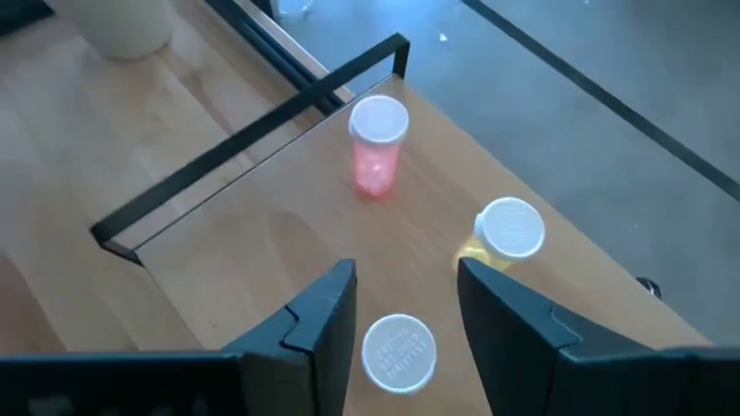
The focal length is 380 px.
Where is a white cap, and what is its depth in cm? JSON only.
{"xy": [399, 348], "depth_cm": 13.2}
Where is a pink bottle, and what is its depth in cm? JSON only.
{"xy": [378, 119], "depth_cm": 17.1}
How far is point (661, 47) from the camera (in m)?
1.761
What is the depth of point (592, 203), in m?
1.384
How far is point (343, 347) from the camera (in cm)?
8.1
